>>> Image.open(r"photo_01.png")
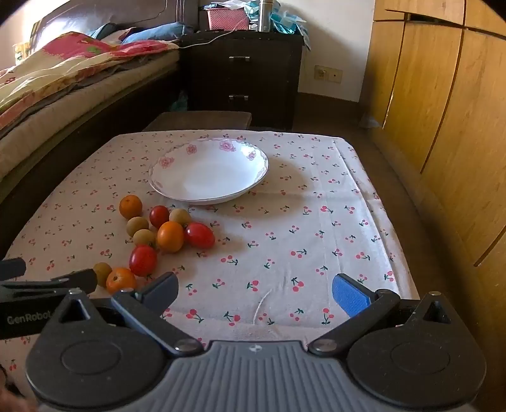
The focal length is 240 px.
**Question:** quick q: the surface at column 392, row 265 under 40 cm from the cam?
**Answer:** Yes.

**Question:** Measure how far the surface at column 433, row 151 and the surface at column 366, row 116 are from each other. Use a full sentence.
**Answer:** The straight-line distance between the surface at column 433, row 151 and the surface at column 366, row 116 is 69.0 cm.

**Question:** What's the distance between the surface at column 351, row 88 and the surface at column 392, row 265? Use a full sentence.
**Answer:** A straight line from the surface at column 351, row 88 to the surface at column 392, row 265 would be 141.6 cm long.

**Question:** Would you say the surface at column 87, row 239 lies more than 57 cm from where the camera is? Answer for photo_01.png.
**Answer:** No.

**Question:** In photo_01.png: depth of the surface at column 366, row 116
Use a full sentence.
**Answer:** The estimated depth of the surface at column 366, row 116 from the camera is 119.9 cm.

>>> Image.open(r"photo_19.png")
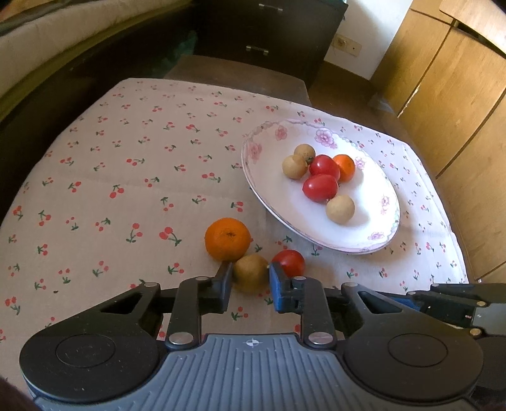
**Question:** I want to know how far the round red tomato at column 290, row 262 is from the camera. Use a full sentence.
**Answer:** In this image, the depth of the round red tomato at column 290, row 262 is roughly 17.3 cm.

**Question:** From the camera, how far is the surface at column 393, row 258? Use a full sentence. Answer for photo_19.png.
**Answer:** Along the camera's viewing axis, the surface at column 393, row 258 is 23.1 cm out.

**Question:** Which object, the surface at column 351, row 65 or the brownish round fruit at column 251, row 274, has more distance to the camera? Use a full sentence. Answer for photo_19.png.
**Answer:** Seen from the camera, of the surface at column 351, row 65 and the brownish round fruit at column 251, row 274 the further one is the surface at column 351, row 65.

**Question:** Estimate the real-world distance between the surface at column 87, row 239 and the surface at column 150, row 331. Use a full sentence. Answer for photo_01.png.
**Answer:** The distance of the surface at column 87, row 239 from the surface at column 150, row 331 is about 28.7 cm.

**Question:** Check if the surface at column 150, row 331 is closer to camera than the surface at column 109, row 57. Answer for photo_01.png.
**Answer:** Yes.

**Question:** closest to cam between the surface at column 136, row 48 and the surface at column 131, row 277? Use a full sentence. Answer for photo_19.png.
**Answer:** Between the surface at column 136, row 48 and the surface at column 131, row 277, the one closer to the camera is the surface at column 131, row 277.

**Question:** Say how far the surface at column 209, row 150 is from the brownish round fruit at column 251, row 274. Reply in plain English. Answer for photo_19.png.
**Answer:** Straight-line distance, the surface at column 209, row 150 to the brownish round fruit at column 251, row 274: 16.3 cm.

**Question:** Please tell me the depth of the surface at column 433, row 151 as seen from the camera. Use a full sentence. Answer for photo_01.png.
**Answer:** The camera sees the surface at column 433, row 151 at a depth of 62.3 cm.

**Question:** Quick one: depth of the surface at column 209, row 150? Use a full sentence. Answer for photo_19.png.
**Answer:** The surface at column 209, row 150 sits 25.6 cm from the camera.

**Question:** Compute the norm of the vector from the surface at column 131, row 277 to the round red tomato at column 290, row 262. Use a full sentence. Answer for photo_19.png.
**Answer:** The actual distance between the surface at column 131, row 277 and the round red tomato at column 290, row 262 is close to 11.9 cm.

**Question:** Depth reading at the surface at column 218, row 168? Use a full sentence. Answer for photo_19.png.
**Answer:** The surface at column 218, row 168 appears at a camera distance of 24.1 cm.

